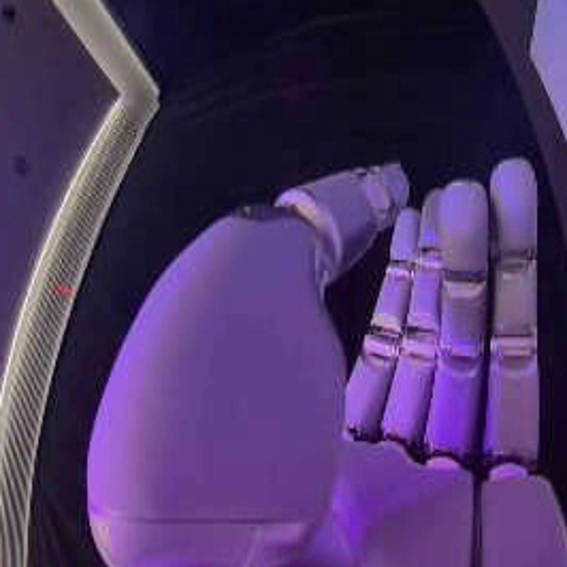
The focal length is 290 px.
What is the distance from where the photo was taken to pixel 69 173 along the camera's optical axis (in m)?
1.256

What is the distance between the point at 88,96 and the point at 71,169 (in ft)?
1.183

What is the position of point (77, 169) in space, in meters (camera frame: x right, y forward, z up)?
(-1.102, 1.284, 0.465)

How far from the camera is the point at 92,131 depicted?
1.336 m

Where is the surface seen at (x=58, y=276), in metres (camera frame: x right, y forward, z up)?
(-1.118, 1.204, 0.020)

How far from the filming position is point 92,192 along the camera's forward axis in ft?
4.373

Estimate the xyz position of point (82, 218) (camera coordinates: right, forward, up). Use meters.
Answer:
(-1.047, 1.292, 0.256)

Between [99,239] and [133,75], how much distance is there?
0.854 m

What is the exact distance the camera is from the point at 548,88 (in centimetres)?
21.6

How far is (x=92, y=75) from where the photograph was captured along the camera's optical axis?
4.336 ft

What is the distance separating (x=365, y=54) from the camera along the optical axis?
83.6 cm

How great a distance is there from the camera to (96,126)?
1352 mm

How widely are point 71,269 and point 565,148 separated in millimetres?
1732

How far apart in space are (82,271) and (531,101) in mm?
1712

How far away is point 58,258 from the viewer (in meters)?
1.207

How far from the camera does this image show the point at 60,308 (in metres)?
1.204
